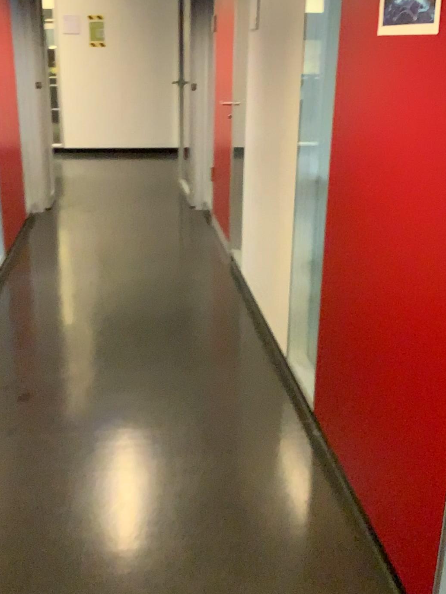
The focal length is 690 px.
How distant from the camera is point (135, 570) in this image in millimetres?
2010

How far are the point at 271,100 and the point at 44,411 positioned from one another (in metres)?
1.92

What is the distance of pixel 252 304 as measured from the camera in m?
3.97

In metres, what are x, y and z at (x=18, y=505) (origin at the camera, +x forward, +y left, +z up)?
(2.25, 0.66, -0.67)

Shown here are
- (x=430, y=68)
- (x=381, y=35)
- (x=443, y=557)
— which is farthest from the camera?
(x=381, y=35)

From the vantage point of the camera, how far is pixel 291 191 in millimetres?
3233

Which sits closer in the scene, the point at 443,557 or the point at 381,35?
the point at 443,557

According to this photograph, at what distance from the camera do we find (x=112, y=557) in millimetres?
2053

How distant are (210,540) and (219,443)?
0.53 meters

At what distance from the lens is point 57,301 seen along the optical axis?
3.98 meters

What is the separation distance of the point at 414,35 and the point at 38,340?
244cm

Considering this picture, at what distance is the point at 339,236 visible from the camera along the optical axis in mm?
2395

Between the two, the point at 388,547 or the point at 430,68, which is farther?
the point at 388,547

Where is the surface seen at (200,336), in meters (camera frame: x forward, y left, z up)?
(3.56, 0.12, -0.20)

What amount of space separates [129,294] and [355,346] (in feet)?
6.91

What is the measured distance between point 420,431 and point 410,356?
0.18 metres

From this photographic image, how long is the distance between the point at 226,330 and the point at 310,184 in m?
1.06

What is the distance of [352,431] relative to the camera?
7.52 feet

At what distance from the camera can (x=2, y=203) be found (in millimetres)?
4615

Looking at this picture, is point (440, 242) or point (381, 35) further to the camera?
point (381, 35)

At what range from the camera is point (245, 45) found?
3.88 meters

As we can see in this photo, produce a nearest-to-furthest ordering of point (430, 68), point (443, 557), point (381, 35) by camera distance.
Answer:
point (430, 68) → point (443, 557) → point (381, 35)

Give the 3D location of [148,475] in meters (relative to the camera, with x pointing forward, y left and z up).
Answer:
(2.43, 0.26, -0.62)
